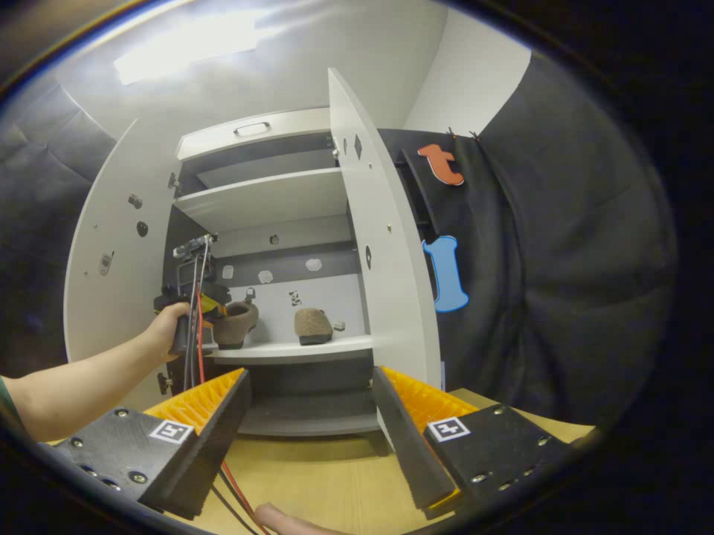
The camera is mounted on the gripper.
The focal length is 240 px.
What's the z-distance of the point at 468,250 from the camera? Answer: It's about 0.896 meters away.
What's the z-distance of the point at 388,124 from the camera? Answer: It's about 2.179 meters away.
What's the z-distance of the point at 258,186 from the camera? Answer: It's about 0.546 meters away.
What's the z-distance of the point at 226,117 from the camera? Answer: It's about 1.434 meters away.
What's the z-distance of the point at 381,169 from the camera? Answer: It's about 0.234 meters away.
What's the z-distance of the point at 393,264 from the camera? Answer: It's about 0.252 meters away.
